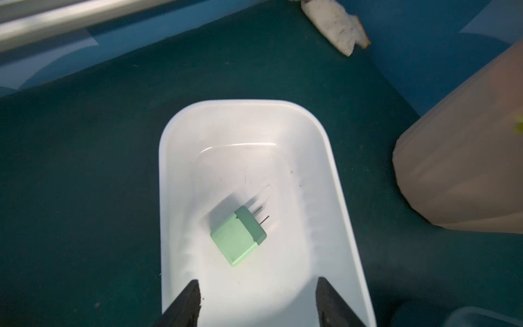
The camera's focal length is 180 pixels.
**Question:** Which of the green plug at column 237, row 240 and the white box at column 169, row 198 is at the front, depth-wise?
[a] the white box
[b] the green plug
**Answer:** a

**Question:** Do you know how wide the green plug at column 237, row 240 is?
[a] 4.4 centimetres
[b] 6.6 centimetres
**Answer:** a

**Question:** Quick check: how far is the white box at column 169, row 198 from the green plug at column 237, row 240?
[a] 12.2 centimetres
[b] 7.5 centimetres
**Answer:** b

